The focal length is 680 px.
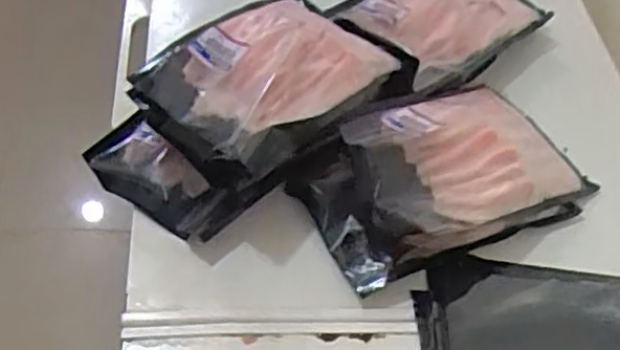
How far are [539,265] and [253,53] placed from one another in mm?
382

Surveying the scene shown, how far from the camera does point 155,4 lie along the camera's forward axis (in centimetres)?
96.1

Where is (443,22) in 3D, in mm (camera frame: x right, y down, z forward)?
(169, -193, 866)

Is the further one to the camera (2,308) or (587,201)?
(2,308)

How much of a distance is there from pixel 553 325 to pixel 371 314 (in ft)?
0.635

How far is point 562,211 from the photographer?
0.777m

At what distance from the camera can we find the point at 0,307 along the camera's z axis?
213.5cm

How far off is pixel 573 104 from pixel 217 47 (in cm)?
52.6

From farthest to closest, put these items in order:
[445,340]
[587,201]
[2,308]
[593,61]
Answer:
[2,308], [593,61], [587,201], [445,340]

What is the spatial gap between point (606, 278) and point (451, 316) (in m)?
0.196

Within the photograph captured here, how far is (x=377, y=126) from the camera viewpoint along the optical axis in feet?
2.388

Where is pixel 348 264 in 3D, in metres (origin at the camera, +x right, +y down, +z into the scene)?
(0.038, 0.090, 0.686)

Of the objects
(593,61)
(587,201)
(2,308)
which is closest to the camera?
(587,201)

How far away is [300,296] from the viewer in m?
0.660

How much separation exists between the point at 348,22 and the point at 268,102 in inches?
6.77

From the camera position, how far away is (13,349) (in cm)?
212.9

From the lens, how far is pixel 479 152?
74.6 centimetres

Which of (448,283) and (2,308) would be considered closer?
(448,283)

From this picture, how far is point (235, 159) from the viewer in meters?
0.633

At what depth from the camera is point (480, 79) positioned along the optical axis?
2.848 feet

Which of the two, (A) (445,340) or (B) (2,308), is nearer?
(A) (445,340)

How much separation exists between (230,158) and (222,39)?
15.4 centimetres

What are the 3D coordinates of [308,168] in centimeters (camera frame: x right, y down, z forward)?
(-0.2, -0.7, 70.3)
